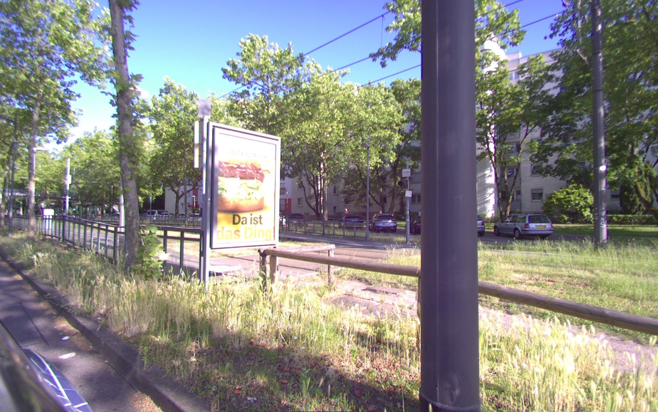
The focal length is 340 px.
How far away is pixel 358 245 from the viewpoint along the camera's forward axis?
14.8 metres

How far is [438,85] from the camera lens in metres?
2.03

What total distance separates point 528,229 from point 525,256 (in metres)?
10.5

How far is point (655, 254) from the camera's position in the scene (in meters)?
10.1

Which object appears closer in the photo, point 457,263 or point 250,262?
point 457,263

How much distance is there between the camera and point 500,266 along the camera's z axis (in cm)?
846

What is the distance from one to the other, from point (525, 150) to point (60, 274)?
118ft

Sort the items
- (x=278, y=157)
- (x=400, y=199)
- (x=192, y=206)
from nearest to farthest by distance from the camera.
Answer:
(x=278, y=157), (x=400, y=199), (x=192, y=206)

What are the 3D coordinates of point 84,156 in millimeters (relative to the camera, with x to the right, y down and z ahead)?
(-39654, -7778, 56570)

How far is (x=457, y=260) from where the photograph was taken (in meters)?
9.71

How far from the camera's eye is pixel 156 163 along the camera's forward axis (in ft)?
138

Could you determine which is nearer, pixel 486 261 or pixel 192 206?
pixel 486 261

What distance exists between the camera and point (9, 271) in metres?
8.79

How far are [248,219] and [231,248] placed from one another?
56cm

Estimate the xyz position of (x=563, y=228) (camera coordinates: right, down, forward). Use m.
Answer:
(18.48, 1.79, 26.41)

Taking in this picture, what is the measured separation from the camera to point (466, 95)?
192 cm

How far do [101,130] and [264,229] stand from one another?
177ft

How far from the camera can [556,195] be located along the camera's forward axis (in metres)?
33.2

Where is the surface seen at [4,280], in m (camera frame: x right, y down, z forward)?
(-7.10, 1.63, 7.60)

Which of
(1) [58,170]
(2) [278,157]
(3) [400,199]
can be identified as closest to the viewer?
(2) [278,157]

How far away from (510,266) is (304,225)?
12.0 m

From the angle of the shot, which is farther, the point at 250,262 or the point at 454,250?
the point at 454,250

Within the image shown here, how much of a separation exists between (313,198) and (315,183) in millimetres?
5142
